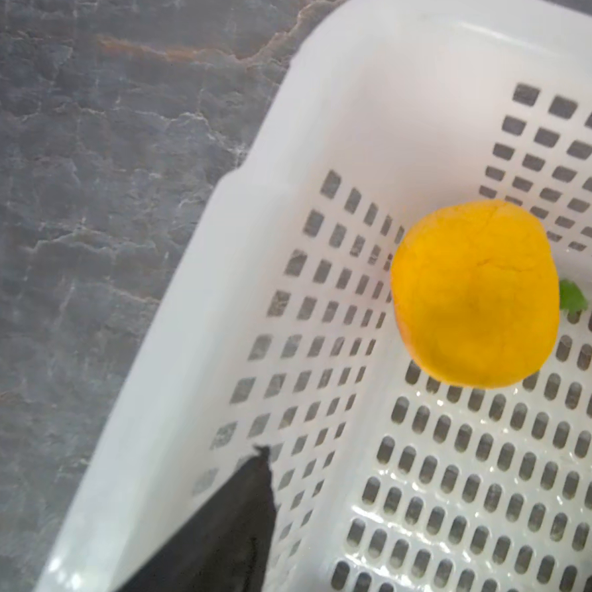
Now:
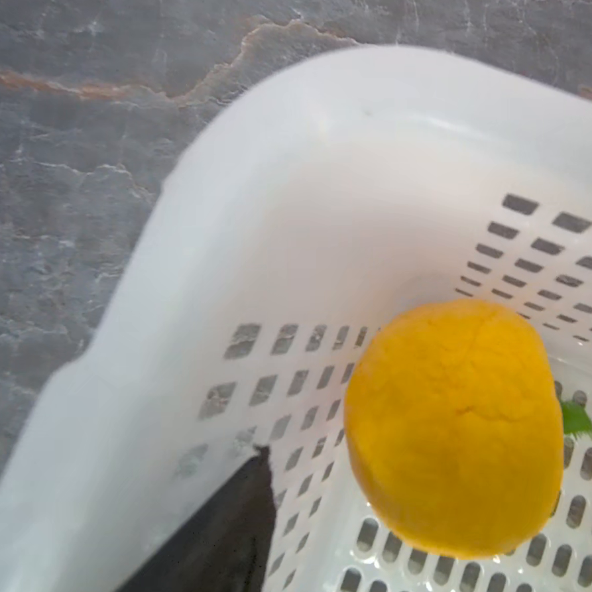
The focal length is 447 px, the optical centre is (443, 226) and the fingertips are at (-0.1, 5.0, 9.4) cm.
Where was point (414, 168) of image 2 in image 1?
[451, 67]
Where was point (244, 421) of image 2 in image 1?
[324, 256]
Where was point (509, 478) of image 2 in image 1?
[517, 311]
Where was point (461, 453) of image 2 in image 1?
[481, 292]
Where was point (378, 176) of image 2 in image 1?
[425, 75]
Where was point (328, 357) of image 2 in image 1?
[377, 237]
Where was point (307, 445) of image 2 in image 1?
[359, 309]
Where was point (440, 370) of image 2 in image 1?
[464, 236]
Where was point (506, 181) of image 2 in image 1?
[516, 71]
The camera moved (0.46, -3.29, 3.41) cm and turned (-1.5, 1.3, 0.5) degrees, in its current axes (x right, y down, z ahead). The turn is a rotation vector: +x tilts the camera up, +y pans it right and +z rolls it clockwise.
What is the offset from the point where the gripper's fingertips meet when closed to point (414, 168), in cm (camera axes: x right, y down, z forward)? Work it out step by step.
Same point in image 1: (451, 67)
Lens distortion: small, but non-square pixels can throw off triangulation
Depth ≈ 8.4 cm
Right of the camera = (x - centre x) * depth / focal length = (414 - 443) * 8.4 / 447 = -0.5 cm
Down from the camera = (y - centre y) * depth / focal length = (168 - 226) * 8.4 / 447 = -1.1 cm
Offset = (right, down, depth) - fingertips = (-0.5, -1.1, 8.4) - (-0.1, 5.0, 9.4) = (-0.4, -6.1, -1.0) cm
Would closing now pinch that exact spot? no
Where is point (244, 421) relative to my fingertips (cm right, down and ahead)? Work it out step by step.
Same point in image 1: (324, 256)
Lens distortion: small
Corrected for the turn = (324, 256) rotated by (1.5, -1.3, -0.5) degrees = (313, 246)
Parallax in y = 246 - 421 = -175 px
Pixels from centre = 246 - 226 = 20 px
Depth = (focal length * move down - pixels from centre * move ahead) / parallax = (447 * (-3.29) - 20 * 3.41) / (-175) = (-1470.63 - 68.2) / (-175) = -1538.83 / (-175) = 8.8 cm
Right of the camera ≈ -3.9 cm
Down from the camera ≈ 3.6 cm
Offset = (right, down, depth) - fingertips = (-3.9, 3.6, 8.8) - (-0.1, 5.0, 9.4) = (-3.8, -1.4, -0.6) cm
Would closing now pinch that exact spot? maybe
